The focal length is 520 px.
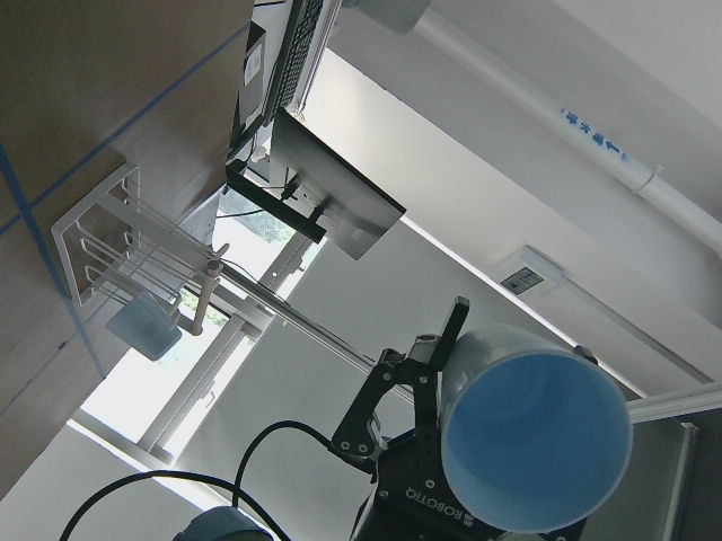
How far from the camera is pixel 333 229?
1345 mm

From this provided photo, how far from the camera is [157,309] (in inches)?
28.42

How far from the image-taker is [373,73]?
2.314 metres

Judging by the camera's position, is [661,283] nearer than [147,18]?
No

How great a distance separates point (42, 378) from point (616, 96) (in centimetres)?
263.1

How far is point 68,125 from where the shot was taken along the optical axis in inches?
19.93

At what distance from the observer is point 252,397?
244.1 cm

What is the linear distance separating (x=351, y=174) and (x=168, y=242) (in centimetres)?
46.4

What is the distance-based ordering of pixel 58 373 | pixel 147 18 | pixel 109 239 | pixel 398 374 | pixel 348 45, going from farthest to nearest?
1. pixel 348 45
2. pixel 58 373
3. pixel 109 239
4. pixel 147 18
5. pixel 398 374

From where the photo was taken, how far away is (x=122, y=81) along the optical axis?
1.780 ft

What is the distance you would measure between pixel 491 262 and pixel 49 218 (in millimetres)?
2530

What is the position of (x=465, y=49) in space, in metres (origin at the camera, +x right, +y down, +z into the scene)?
(0.465, -1.008, 2.351)

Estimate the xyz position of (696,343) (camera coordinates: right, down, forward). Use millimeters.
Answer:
(1648, 343, 2572)

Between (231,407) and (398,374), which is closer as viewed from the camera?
(398,374)

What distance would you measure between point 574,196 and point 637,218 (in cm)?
34.9

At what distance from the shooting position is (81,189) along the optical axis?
0.604m

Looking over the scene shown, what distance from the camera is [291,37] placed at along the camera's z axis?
3.945 feet

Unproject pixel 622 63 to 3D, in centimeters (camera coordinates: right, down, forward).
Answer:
(120.3, -97.1, 241.5)

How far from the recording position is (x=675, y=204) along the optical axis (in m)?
2.407

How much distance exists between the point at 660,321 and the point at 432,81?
5.278 feet

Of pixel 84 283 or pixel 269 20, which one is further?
pixel 269 20

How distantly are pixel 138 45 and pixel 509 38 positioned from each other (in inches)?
95.47

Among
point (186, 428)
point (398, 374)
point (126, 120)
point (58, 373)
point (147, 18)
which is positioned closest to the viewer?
point (398, 374)
